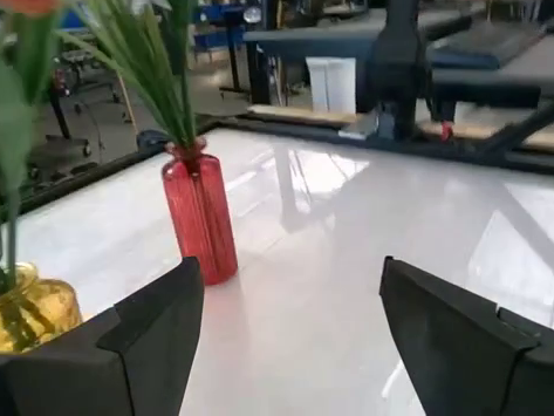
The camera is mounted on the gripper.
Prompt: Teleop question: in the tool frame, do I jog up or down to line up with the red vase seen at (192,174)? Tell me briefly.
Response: Move down.

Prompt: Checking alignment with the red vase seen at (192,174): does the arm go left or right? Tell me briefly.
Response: Left, no doubt.

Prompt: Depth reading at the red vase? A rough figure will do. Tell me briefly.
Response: 13 inches from the camera.

